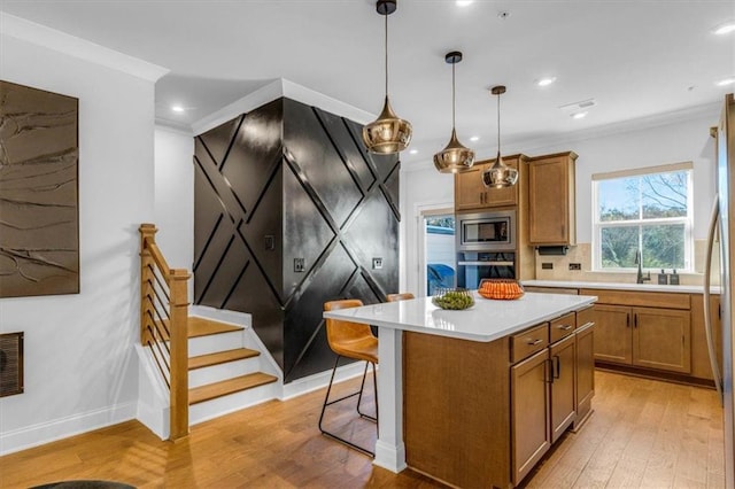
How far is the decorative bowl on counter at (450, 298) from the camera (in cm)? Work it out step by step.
Endpoints: (431, 300), (474, 300)
True size: about 28.2 cm
Apparent size = 474 - 431 = 43 px
Focal length: about 400 px
Distance from the camera = focal length * true size / apparent size = 400 * 28.2 / 43 = 262.3 cm
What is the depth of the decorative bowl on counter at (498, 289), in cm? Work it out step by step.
Endpoints: (477, 290), (523, 290)
True size: about 35.7 cm
Apparent size = 523 - 477 = 46 px
Distance from the camera = focal length * true size / apparent size = 400 * 35.7 / 46 = 310.4 cm
